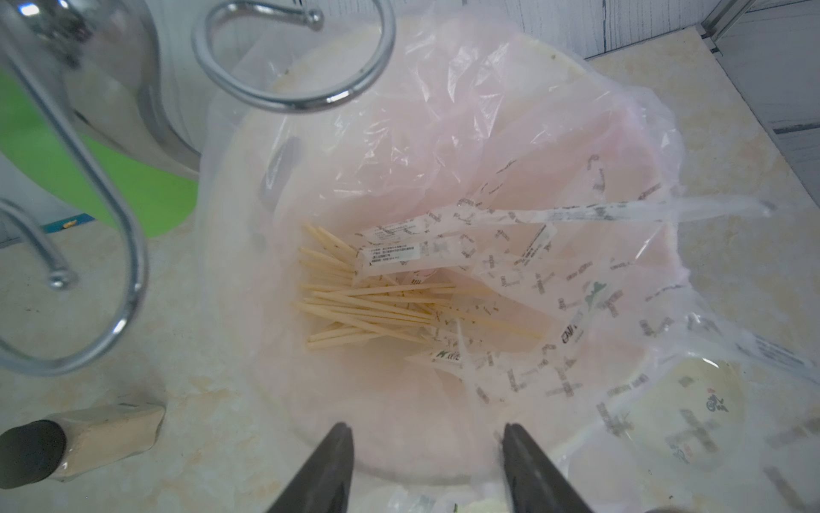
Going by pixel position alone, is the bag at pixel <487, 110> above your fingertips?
Yep
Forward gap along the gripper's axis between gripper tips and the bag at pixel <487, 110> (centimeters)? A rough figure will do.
12
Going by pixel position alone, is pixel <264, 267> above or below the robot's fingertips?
Above
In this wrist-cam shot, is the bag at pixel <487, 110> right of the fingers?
Yep
